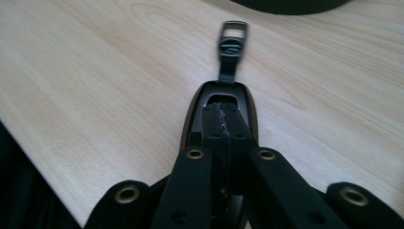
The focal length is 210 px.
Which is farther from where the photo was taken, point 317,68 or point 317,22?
point 317,22

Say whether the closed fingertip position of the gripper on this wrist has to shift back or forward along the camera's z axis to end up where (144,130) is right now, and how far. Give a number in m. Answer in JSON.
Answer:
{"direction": "forward", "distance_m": 0.019}

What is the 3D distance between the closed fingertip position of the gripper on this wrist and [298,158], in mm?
49

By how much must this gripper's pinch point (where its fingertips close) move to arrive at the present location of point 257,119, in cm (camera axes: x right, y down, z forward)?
(2.6, -0.3, 1.6)

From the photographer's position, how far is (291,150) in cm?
11.9

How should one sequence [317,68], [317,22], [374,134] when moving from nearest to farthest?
[374,134], [317,68], [317,22]

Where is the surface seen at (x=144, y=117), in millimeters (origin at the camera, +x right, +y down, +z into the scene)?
(-37, 2, 135)

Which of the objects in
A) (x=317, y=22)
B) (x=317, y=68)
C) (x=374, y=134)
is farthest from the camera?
(x=317, y=22)

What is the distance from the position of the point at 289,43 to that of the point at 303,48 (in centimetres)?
1.1

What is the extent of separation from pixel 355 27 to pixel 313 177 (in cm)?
13.0

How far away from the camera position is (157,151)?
0.406 feet

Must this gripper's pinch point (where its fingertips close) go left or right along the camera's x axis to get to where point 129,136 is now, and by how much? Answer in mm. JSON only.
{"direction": "left", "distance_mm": 54}

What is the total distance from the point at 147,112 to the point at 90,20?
119mm

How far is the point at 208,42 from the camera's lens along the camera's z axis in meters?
0.166

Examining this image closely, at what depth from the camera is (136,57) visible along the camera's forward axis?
16.3 cm

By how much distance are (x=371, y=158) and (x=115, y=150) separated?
0.146 metres

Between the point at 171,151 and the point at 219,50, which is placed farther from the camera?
the point at 219,50

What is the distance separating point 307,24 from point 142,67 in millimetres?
136

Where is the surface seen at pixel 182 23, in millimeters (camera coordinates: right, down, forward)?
(-17, -79, 179)

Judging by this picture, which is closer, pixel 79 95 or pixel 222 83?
pixel 222 83

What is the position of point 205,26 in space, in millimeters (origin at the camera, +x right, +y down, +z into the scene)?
(3, -75, 175)

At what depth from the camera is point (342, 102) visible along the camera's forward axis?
131 mm

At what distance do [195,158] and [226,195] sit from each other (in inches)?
0.86

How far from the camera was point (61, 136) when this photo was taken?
132mm

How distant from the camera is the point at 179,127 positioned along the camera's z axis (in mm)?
130

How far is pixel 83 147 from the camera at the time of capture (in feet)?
0.418

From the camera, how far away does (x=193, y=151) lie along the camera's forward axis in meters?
0.074
